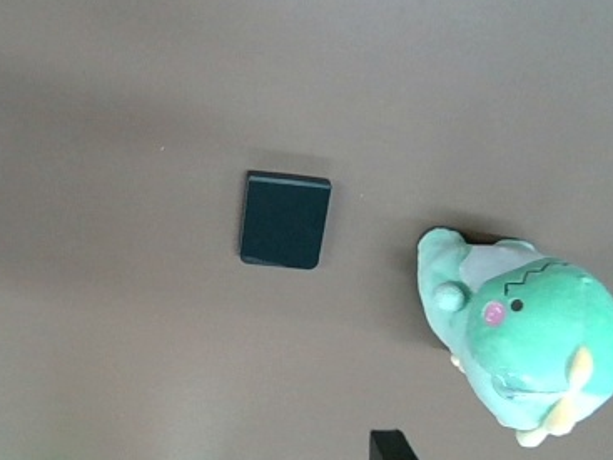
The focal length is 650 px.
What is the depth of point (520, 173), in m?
0.546
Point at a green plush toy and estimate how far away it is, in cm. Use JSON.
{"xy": [531, 330], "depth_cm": 42.0}
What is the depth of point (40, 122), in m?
0.549
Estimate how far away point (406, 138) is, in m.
0.539
